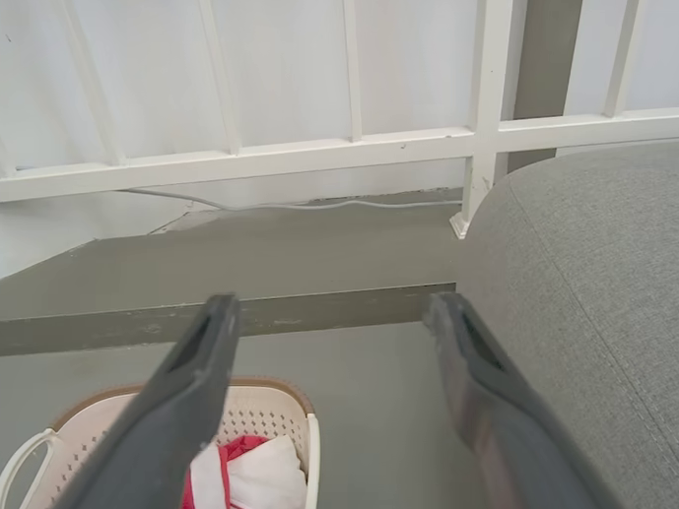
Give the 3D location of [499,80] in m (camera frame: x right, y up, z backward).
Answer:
(0.230, 0.251, -0.706)

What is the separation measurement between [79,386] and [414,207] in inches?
25.67

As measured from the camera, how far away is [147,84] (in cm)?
91.1

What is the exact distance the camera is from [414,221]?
890 mm

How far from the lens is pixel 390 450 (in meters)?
0.571

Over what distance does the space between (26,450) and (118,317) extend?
314 mm

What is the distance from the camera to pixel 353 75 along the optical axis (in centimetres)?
68.9

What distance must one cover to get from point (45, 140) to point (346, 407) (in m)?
0.681

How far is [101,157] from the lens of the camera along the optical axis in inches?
34.49

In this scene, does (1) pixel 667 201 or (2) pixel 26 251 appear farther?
(2) pixel 26 251

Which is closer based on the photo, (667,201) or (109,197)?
(667,201)

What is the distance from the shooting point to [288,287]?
74.5 cm

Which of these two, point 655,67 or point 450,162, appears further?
point 450,162

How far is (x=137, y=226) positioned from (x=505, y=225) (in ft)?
2.639

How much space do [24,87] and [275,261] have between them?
0.501 metres

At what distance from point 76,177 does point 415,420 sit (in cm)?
62.7

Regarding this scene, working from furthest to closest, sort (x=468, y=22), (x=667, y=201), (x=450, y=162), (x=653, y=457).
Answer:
(x=450, y=162) → (x=468, y=22) → (x=667, y=201) → (x=653, y=457)

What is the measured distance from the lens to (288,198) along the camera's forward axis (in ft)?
3.359

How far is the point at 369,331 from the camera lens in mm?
751

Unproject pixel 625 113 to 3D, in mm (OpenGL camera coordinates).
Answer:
(439, 217, -755)

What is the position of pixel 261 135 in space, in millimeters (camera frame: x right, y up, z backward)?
(-157, 242, -976)

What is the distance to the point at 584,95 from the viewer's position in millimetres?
911

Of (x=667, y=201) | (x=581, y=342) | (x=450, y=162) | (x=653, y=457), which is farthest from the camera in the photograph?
(x=450, y=162)
